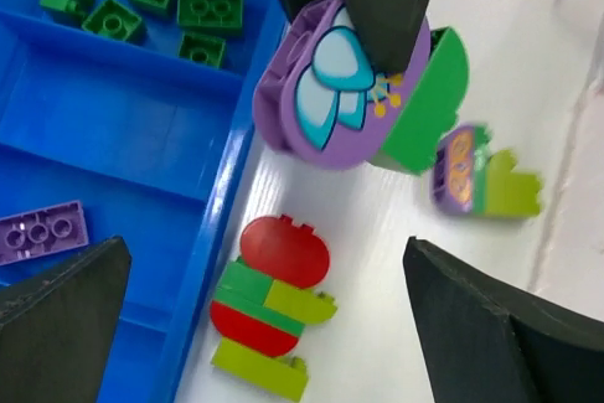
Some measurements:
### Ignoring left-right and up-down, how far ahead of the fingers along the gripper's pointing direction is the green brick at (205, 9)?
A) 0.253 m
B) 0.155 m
A

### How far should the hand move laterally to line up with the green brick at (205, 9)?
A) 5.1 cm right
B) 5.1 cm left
B

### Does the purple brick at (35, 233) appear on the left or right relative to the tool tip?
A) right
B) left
B

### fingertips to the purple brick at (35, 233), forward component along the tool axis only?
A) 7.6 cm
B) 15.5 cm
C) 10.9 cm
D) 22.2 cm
C

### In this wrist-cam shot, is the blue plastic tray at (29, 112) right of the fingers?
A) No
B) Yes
A

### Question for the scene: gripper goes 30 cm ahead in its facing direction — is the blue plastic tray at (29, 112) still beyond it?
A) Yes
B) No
B

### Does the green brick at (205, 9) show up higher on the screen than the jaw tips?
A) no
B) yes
B

